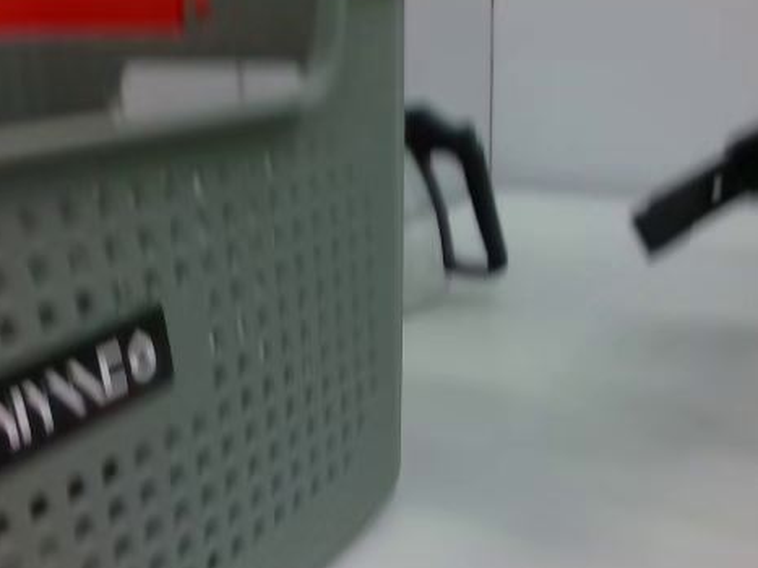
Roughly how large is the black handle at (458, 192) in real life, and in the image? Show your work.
True size ~ 10.2 cm
Endpoints: (434, 113), (484, 273)
Size in the image = sqrt((484 - 434)**2 + (273 - 113)**2) = 168 px
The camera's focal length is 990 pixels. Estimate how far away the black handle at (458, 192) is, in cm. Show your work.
Depth = focal length * true size / size in the image = 990 * 10.2 / 168 = 60.1 cm
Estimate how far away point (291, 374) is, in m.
0.30
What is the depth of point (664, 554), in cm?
35.1
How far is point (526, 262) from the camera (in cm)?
72.2
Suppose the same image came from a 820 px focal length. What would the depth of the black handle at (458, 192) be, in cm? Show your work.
Depth = focal length * true size / size in the image = 820 * 10.2 / 168 = 49.8 cm
